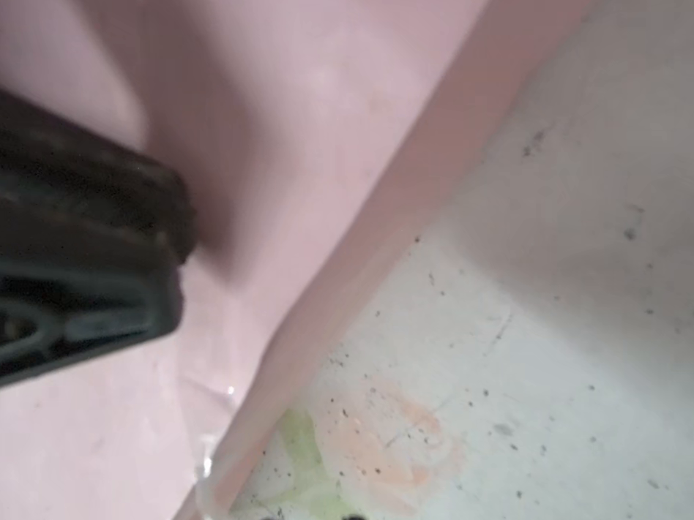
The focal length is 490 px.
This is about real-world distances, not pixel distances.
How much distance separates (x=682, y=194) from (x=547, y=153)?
2.7 cm

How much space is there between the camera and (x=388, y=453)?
0.16m

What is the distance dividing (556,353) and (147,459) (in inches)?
3.80

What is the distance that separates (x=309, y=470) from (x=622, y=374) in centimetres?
10.5

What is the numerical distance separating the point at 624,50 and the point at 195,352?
3.90 inches

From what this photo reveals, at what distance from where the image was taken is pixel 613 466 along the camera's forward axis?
127 mm

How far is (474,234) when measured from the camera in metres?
0.13

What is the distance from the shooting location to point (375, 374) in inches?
5.92

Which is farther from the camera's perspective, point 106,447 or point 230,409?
point 106,447

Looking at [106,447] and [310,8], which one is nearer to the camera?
[310,8]

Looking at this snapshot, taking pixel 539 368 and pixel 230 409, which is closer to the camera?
pixel 230 409

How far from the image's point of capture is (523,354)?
129mm

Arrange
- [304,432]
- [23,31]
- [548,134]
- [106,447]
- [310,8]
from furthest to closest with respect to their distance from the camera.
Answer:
[304,432], [548,134], [106,447], [23,31], [310,8]

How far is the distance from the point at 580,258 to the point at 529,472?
5.8 centimetres

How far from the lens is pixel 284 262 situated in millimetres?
58

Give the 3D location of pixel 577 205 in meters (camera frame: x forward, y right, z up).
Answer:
(0.115, 0.051, 0.011)

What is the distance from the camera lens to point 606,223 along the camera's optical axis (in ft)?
0.37

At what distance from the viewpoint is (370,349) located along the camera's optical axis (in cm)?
14.9

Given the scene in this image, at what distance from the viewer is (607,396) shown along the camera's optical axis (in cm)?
12.3

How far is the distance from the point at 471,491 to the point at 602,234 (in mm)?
79

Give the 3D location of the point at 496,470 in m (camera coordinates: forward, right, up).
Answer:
(0.141, 0.041, -0.056)

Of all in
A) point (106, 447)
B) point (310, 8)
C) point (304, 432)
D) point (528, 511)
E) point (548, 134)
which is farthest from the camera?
point (304, 432)

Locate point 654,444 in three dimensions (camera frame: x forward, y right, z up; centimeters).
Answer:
(12.1, 7.2, -4.1)
